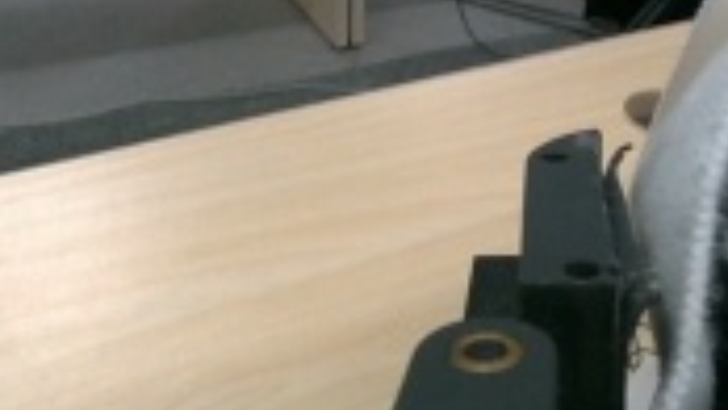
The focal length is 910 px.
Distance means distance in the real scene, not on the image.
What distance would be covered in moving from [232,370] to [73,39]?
1671 millimetres

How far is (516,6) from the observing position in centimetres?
204.6

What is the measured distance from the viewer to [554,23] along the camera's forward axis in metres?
1.995

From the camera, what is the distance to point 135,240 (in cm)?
38.6

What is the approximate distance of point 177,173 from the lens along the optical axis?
42.1cm

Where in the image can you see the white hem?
[688,332]

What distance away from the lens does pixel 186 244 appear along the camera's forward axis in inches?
15.10

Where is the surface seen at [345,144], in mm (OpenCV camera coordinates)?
(-7, -29, 439)

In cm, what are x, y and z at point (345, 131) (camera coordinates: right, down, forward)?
(-0.7, -3.5, 44.8)

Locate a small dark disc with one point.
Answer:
(646, 106)

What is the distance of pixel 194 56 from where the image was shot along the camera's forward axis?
1846 millimetres

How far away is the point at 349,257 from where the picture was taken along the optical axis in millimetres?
373

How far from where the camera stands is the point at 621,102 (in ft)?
1.544

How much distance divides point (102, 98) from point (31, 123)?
12.5 cm

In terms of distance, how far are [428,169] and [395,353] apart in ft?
0.376

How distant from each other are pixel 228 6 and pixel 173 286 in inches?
67.94
